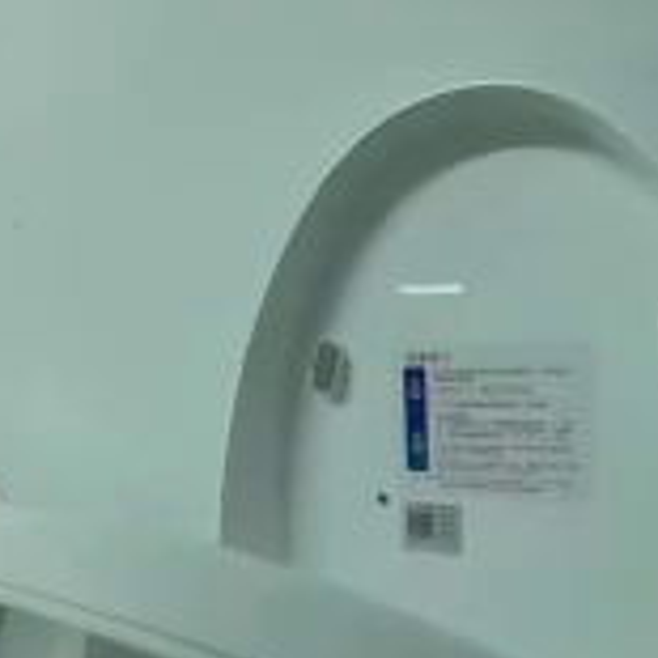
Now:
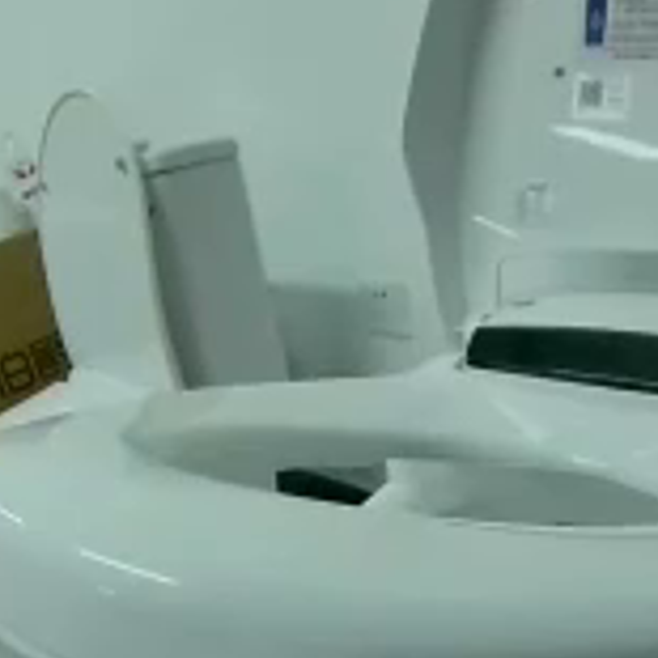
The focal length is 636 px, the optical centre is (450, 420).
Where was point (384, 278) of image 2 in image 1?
hidden
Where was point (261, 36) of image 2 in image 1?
[67, 358]
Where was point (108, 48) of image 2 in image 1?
out of view
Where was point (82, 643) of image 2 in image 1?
moved
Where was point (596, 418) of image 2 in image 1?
out of view
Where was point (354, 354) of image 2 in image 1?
out of view
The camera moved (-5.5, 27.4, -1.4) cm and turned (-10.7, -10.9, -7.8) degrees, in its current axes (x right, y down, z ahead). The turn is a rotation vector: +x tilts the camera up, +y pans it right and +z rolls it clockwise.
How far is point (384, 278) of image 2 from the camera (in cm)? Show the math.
Same point in image 1: hidden, so can't triangulate
Estimated depth ≈ 90.6 cm
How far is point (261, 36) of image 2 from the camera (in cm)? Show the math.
Same point in image 1: (67, 358)
Lens distortion: too large to triangulate
Estimated depth ≈ 84.0 cm
